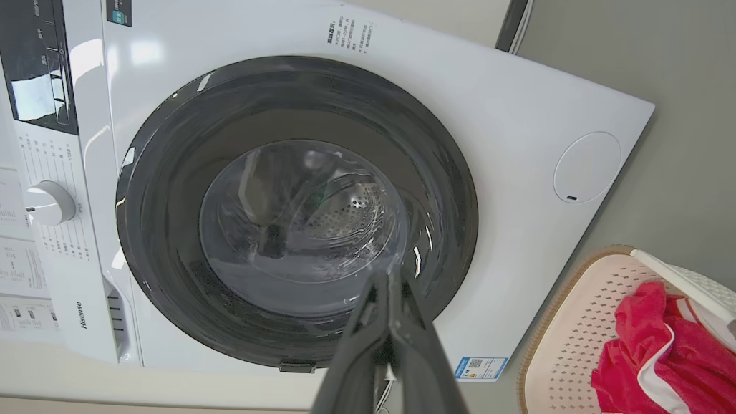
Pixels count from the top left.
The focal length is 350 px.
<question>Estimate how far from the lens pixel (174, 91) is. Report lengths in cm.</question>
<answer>About 40.1 centimeters.</answer>
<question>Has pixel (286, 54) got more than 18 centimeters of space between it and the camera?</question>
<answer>Yep.</answer>
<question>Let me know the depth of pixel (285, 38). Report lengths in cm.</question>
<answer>About 38.5 centimeters.</answer>
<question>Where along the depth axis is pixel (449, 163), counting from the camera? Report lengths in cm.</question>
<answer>About 45.0 centimeters.</answer>
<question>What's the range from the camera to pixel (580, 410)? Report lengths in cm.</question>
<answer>About 47.0 centimeters.</answer>
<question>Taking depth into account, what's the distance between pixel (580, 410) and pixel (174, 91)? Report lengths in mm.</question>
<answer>About 665 millimeters.</answer>
